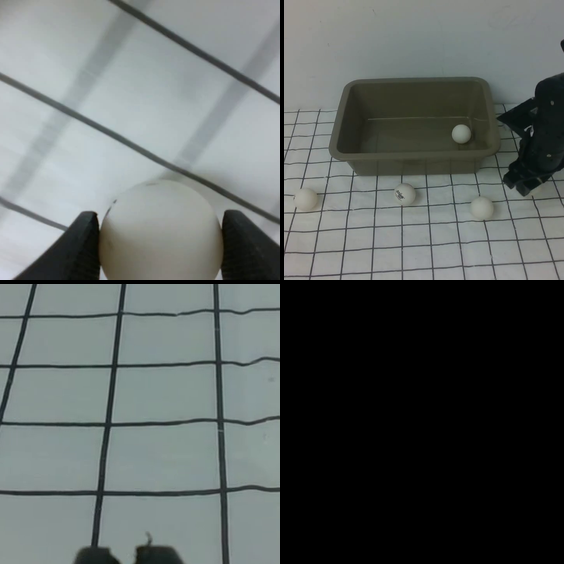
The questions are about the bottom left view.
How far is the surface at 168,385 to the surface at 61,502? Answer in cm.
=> 7.7
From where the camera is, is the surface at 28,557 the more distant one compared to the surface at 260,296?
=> No
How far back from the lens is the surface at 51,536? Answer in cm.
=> 29.7
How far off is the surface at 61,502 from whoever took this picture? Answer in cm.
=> 30.9
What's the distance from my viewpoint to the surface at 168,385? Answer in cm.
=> 35.3
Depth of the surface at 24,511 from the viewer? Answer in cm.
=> 30.7
